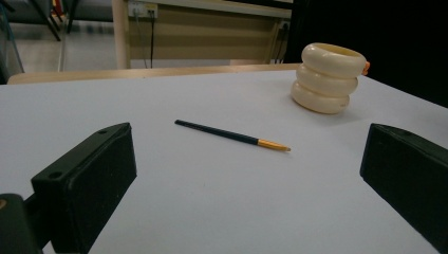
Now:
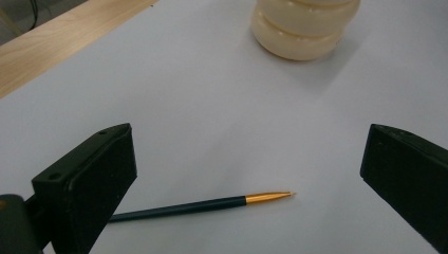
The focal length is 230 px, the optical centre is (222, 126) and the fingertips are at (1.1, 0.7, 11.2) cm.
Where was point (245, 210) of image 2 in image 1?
[255, 148]
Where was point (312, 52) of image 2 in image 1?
[325, 105]
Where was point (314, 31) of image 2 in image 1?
[326, 90]
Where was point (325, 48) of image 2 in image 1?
[335, 106]
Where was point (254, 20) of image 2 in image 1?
[292, 87]
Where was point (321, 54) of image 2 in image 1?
[331, 110]
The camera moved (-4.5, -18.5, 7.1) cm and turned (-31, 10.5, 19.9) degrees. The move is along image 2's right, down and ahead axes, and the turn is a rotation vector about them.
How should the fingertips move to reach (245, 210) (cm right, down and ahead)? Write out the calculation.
In image 1: (255, 148)
Lens distortion: small
Without the rotation = (255, 148) rotated by (31, -10.5, -19.9) degrees = (196, 12)
Shift in y = 12 − 210 = -198 px
Pixels from centre = 12 − 126 = -114 px
Depth = (focal length × move down − pixels from centre × move ahead) / shift = (230 × (-18.5) − (-114) × 7.1) / (-198) = (-4255 − (-809.4)) / (-198) = -3445.6 / (-198) = 17.4 cm
Right of the camera = (x − centre x) × depth / focal length = (245 − 222) × 17.4 / 230 = 1.7 cm
Down from the camera = (y − centre y) × depth / focal length = (210 − 126) × 17.4 / 230 = 6.4 cm
From the fingertips = (right, down, depth) − fingertips = (1.7, 6.4, 17.4) − (1.1, 0.7, 11.2) = (0.6, 5.7, 6.2) cm
Would the fingertips close on that exact spot? no
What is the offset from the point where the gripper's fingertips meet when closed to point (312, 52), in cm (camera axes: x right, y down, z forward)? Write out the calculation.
In image 1: (325, 105)
Lens distortion: small
Without the rotation = (325, 105) rotated by (31, -10.5, -19.9) degrees = (258, -71)
Shift in y = -71 − 52 = -123 px
Pixels from centre = -71 − 126 = -197 px
Depth = (focal length × move down − pixels from centre × move ahead) / shift = (230 × (-18.5) − (-197) × 7.1) / (-123) = (-4255 − (-1398.7)) / (-123) = -2856.3 / (-123) = 23.2 cm
Right of the camera = (x − centre x) × depth / focal length = (312 − 222) × 23.2 / 230 = 9.1 cm
Down from the camera = (y − centre y) × depth / focal length = (52 − 126) × 23.2 / 230 = -7.5 cm
From the fingertips = (right, down, depth) − fingertips = (9.1, -7.5, 23.2) − (1.1, 0.7, 11.2) = (8.0, -8.2, 12.0) cm
Would the fingertips close on that exact spot? no
